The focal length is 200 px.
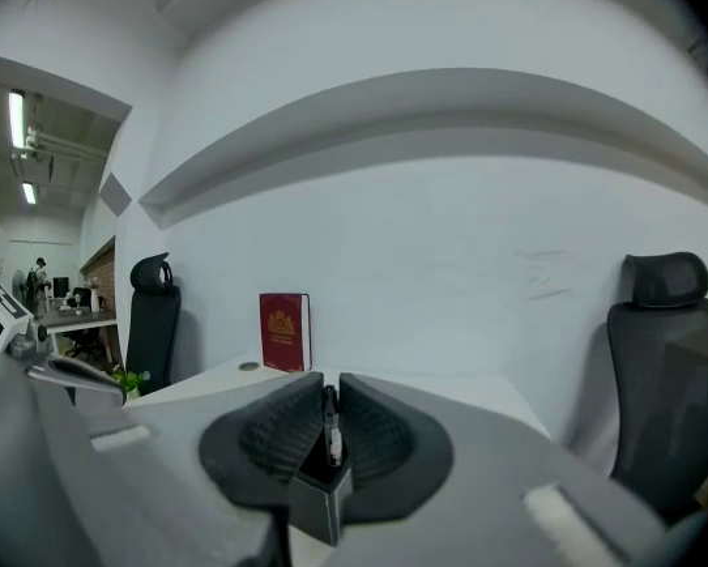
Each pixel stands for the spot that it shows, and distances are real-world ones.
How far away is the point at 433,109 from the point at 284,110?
1.348 feet

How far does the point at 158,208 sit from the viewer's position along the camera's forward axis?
75.8 cm

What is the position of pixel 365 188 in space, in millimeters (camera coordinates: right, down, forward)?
(34, -256, 504)

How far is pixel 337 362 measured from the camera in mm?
549

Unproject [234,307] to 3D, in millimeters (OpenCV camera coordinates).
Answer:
(-435, 92, 643)

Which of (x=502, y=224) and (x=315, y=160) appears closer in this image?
(x=502, y=224)

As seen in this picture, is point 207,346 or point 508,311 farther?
point 207,346

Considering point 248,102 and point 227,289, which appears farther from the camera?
point 227,289

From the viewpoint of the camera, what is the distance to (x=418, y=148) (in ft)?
1.51

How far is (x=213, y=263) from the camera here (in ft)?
2.17

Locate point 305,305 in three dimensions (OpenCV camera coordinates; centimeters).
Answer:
(-12.9, 5.8, 51.1)

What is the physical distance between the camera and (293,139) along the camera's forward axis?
0.53 meters

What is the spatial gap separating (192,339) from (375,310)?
0.85m

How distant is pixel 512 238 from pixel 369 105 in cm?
50.2

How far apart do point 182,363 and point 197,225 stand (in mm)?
729

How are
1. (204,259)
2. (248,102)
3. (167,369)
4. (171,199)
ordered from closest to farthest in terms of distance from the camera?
(248,102)
(167,369)
(204,259)
(171,199)

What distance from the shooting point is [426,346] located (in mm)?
488

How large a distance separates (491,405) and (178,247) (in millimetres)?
1269

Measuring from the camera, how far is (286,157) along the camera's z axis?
55.9 cm

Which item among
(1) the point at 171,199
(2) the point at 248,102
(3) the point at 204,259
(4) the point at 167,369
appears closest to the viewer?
(2) the point at 248,102

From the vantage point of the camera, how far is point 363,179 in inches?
19.79

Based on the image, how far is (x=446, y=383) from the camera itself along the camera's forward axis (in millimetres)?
430

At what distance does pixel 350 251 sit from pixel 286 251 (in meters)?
0.20
